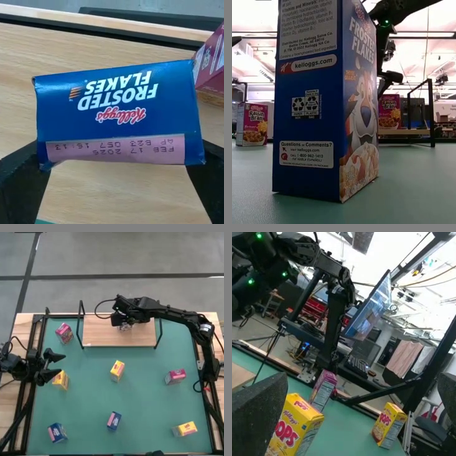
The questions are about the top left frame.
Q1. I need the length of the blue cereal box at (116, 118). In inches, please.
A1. close to 2.3 in

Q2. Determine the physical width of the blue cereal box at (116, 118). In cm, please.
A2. Close to 3.4 cm.

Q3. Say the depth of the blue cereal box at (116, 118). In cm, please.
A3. 7.1 cm from the camera.

